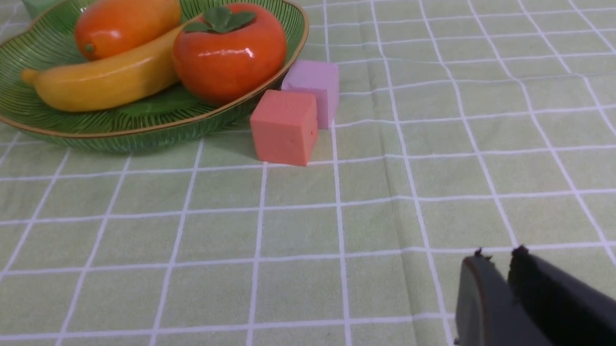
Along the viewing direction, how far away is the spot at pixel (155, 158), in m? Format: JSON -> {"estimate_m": 0.336}
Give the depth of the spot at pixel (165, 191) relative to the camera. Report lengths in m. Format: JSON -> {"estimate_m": 0.312}
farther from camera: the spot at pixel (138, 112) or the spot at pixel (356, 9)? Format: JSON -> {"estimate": "spot at pixel (356, 9)"}
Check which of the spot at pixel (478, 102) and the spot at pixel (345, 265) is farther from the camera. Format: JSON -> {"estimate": "spot at pixel (478, 102)"}
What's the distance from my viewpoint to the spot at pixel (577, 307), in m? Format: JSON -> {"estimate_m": 0.086}
